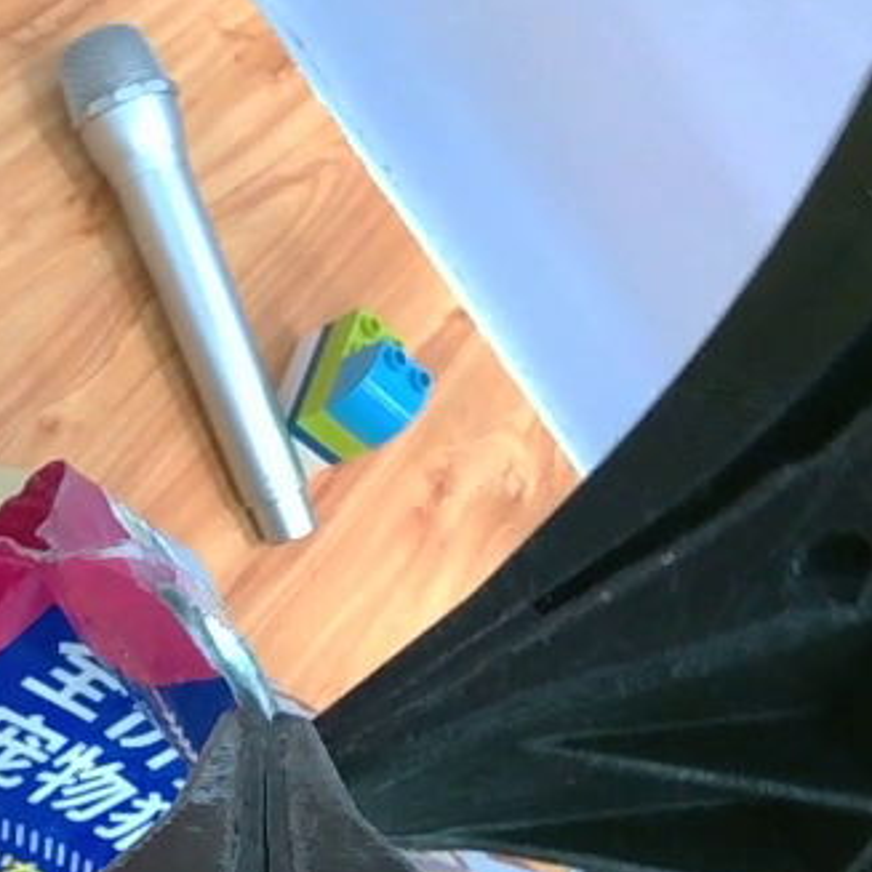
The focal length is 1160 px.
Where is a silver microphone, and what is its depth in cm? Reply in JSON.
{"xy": [118, 92], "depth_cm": 47.7}
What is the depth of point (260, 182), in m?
0.575
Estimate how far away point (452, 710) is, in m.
0.146
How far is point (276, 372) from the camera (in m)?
0.562
